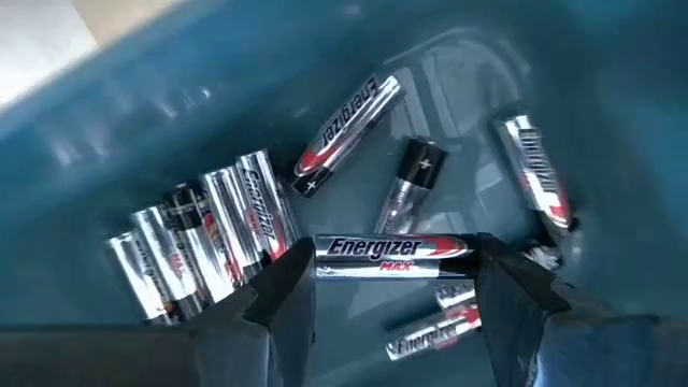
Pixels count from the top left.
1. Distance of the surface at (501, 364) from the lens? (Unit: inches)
About 3.0 in
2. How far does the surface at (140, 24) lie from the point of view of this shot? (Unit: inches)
About 4.6 in
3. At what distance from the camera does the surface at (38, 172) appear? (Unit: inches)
About 5.1 in
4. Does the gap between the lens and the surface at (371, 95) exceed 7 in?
No
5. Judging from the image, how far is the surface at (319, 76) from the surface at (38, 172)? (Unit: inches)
About 4.4 in
